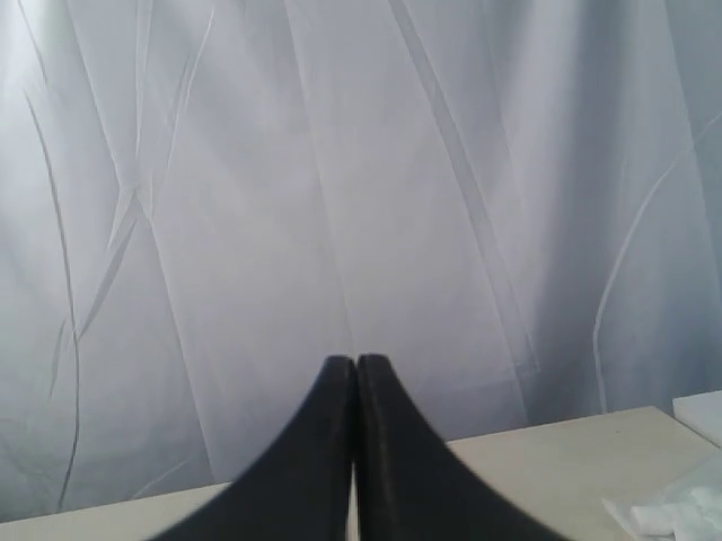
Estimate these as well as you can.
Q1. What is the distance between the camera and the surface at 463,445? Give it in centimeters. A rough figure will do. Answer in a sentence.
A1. It's 71 cm away.

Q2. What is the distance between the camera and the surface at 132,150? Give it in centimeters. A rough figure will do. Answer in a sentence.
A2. It's 78 cm away.

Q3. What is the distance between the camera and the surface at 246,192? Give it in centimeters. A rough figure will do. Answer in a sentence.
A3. It's 79 cm away.

